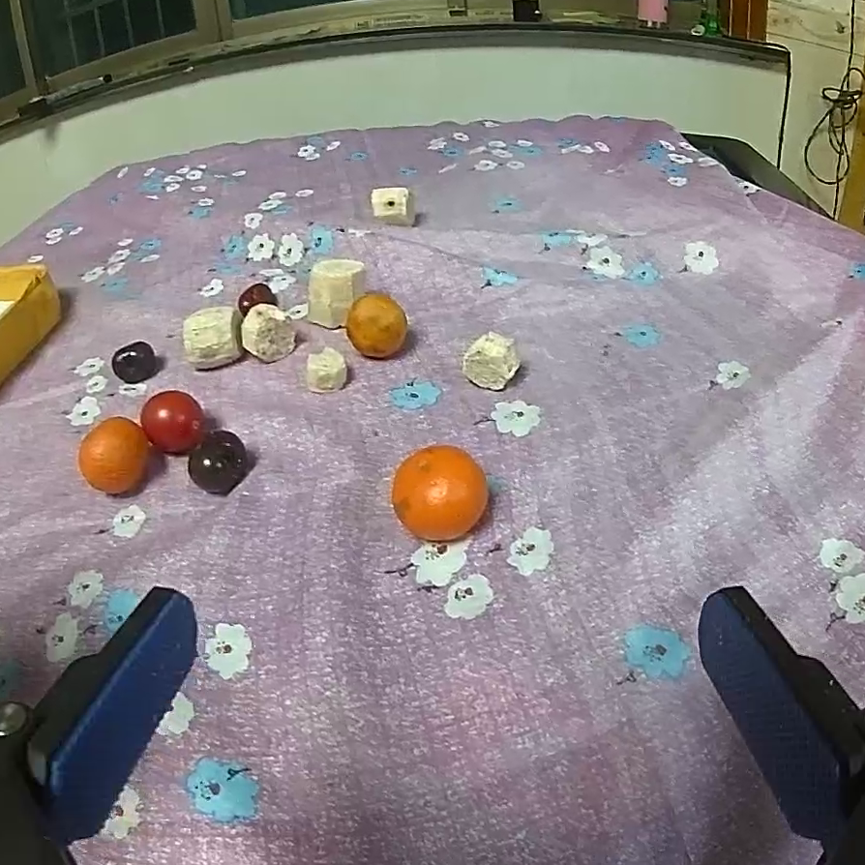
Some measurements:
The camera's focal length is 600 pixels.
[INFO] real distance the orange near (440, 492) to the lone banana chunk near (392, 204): 11.0 inches
